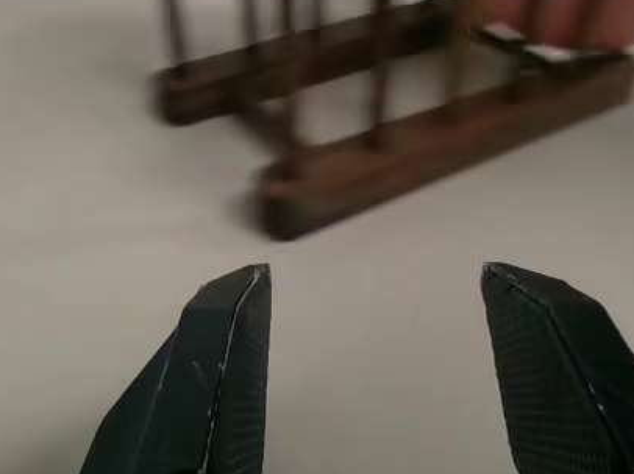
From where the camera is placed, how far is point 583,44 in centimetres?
27.8

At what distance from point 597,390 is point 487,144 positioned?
0.667 feet

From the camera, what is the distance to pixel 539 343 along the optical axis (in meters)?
0.079

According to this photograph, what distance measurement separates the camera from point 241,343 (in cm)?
7.8

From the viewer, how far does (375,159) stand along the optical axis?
9.09 inches

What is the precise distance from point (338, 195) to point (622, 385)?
6.32 inches

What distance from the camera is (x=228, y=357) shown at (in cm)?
7.2

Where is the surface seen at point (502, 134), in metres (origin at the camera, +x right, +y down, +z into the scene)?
(0.078, -0.044, 0.260)

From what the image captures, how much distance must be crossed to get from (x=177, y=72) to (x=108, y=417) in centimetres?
23.1

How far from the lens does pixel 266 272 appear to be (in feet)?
0.331

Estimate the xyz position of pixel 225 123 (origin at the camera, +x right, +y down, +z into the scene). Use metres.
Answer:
(-0.042, -0.052, 0.285)

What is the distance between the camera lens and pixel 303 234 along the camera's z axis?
0.735ft

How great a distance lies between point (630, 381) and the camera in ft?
0.222

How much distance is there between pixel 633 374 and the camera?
0.068 m

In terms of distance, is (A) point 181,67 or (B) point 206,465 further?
(A) point 181,67

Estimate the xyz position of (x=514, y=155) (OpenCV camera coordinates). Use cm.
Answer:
(8.8, -3.7, 27.3)

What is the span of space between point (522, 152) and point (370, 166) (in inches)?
3.41
